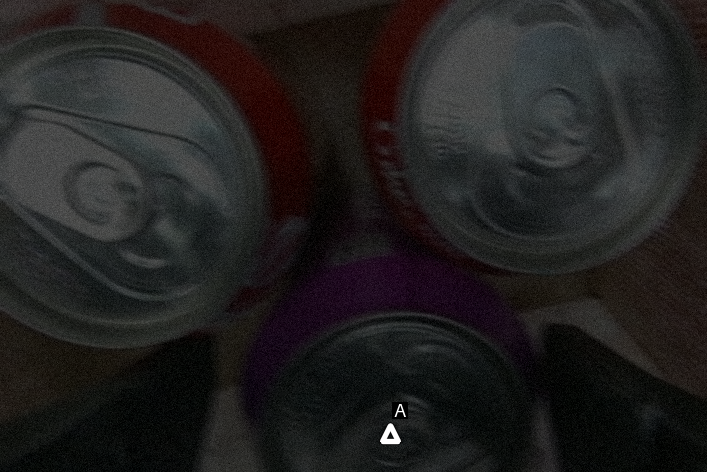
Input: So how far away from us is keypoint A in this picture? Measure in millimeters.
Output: 123 millimeters
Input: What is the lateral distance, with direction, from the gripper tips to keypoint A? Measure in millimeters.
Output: right 3 millimeters
